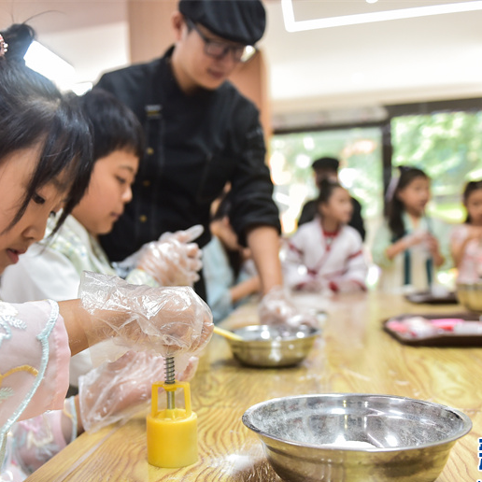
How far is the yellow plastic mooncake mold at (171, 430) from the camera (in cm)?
69.3
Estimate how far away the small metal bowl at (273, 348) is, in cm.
120.7
